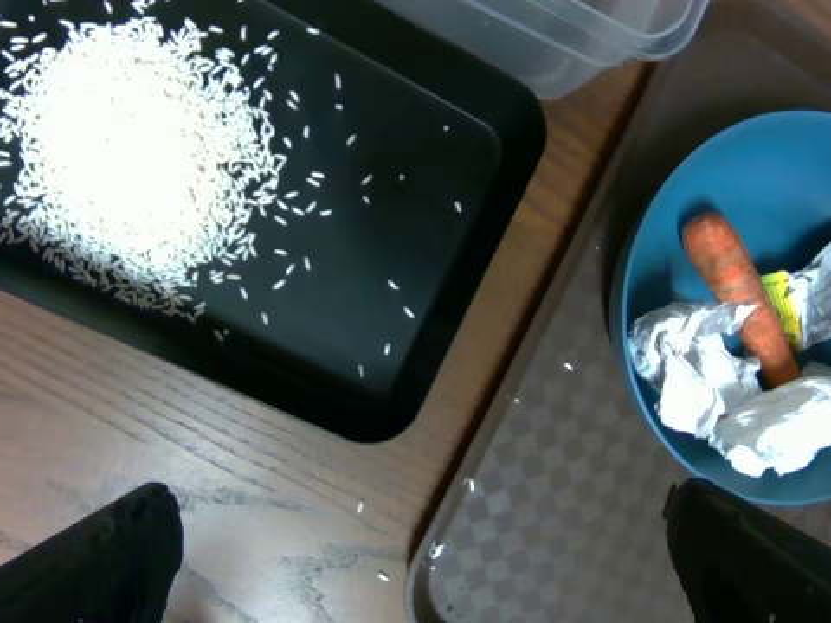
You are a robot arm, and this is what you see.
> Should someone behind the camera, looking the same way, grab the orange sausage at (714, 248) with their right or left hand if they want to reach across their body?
left
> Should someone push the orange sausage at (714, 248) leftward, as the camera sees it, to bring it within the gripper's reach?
yes
